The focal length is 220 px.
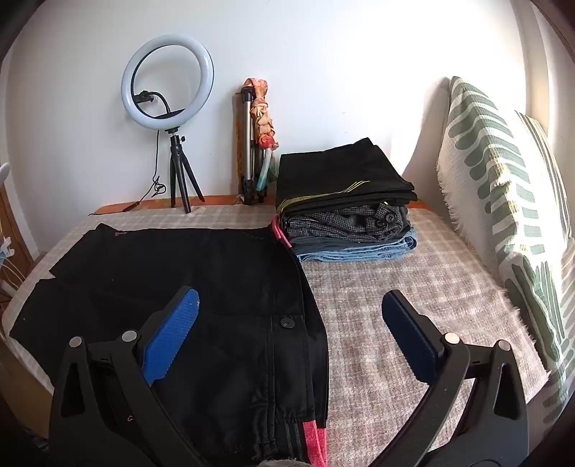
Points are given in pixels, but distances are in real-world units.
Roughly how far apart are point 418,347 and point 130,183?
2.655 ft

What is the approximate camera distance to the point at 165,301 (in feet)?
0.93

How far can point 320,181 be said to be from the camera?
42.1 centimetres

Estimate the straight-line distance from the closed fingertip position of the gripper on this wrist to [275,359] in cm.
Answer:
13.2

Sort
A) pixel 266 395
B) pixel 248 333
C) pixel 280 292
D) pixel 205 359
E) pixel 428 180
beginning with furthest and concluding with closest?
pixel 428 180 → pixel 280 292 → pixel 248 333 → pixel 205 359 → pixel 266 395

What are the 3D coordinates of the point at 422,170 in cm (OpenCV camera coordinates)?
(41.4, -18.3, 58.3)

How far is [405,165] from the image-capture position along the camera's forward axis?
1.902 ft

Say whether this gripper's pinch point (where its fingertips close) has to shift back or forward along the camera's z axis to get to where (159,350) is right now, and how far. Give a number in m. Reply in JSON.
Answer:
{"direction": "back", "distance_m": 0.065}

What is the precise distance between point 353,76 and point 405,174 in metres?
0.33

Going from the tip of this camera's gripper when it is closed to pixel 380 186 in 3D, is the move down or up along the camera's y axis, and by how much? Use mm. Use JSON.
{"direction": "up", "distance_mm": 104}

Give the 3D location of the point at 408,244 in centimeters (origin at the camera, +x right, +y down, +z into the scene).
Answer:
(21.8, 2.8, 36.1)

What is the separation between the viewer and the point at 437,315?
0.25 metres

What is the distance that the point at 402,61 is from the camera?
41.3 centimetres

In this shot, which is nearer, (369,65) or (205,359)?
(205,359)

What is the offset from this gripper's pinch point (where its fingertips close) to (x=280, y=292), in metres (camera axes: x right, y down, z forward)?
(-0.013, 0.051, 0.170)

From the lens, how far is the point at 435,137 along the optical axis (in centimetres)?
52.1

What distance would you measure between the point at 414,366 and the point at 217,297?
28.5 centimetres

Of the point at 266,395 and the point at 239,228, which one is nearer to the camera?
the point at 266,395

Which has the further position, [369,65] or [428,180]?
[428,180]

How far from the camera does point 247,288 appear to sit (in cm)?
31.5

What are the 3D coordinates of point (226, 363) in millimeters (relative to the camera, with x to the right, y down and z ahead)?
(-69, 146, 201)

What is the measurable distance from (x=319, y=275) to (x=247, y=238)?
0.17 meters

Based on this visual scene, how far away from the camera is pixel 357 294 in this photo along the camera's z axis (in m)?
0.30

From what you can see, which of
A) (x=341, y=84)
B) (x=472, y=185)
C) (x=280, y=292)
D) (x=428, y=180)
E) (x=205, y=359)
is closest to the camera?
(x=205, y=359)

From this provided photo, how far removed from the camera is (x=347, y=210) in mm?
324

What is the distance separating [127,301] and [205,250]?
179 millimetres

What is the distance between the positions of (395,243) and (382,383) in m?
0.24
